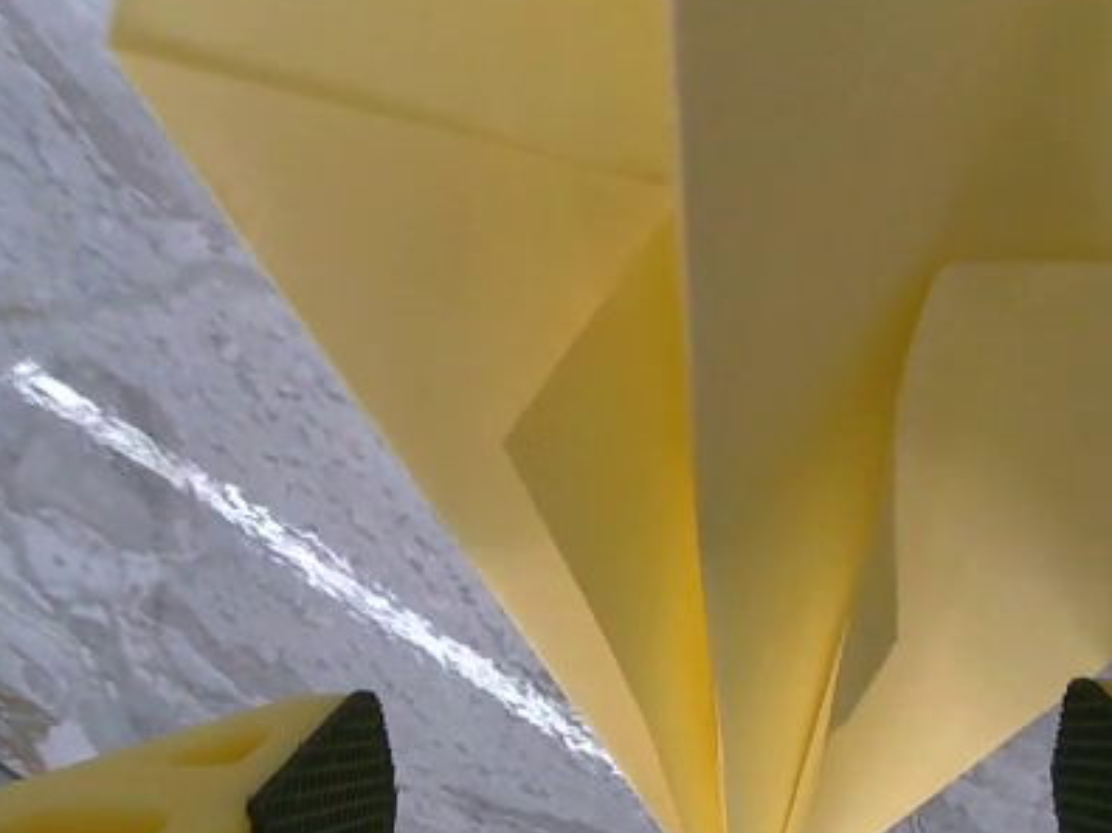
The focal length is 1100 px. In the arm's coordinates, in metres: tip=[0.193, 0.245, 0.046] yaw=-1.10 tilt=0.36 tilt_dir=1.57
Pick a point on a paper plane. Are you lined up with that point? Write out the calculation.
Paper plane: pixel (933, 153)
Where the gripper would land: (779, 624)
Offset right in the picture ≈ 0.014 m
Offset up in the picture ≈ 0.047 m
Picture right, in the arm's axes = (cos(yaw), sin(yaw)) = (cos(-1.10), sin(-1.10)) = (0.454, -0.891)
Picture up, in the arm's axes = (-sin(yaw), cos(yaw)) = (0.891, 0.454)
Move = offset right × picture right + offset up × picture up = 0.014 × (0.454, -0.891) + 0.047 × (0.891, 0.454) = (0.048, 0.009) m
New position = tip + move = (0.193, 0.245) + (0.048, 0.009) = (0.241, 0.254) m
Length of the move = √(0.048² + 0.009²) = 0.049 m
Lined up (within 0.02 m)? 0.049 ≥ 0.02, so no
